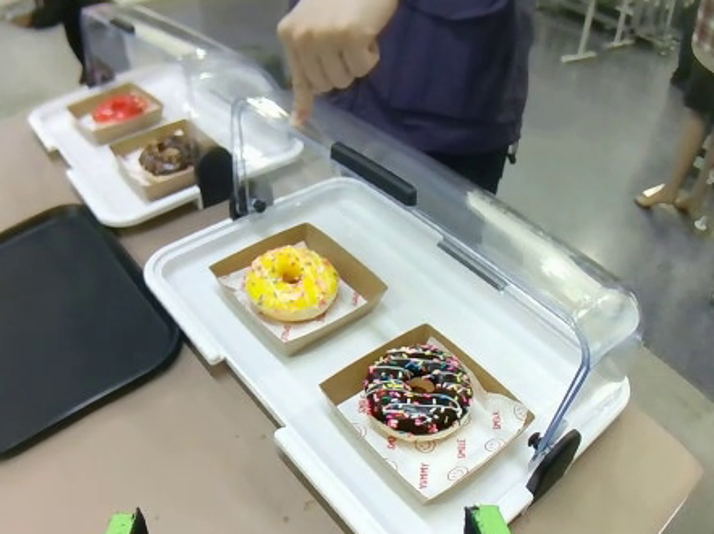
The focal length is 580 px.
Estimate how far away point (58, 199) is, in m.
0.739
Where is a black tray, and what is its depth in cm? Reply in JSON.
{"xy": [42, 318], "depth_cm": 58.6}
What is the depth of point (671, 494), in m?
0.466
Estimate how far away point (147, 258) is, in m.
0.657
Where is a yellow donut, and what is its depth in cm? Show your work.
Pixel: (289, 284)
Endpoints: (248, 274), (336, 294)
Apparent size = sqrt((336 - 248)^2 + (294 - 274)^2) = 90 px
Actual size ≈ 9.1 cm
Depth = focal length * actual size / apparent size = 580 * 9.1 / 90 = 58.6 cm
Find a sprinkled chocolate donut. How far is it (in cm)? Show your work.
Pixel: (415, 386)
Endpoints: (364, 392), (470, 392)
Apparent size = 470 - 364 = 106 px
Actual size ≈ 9.0 cm
Depth = focal length * actual size / apparent size = 580 * 9.0 / 106 = 49.2 cm
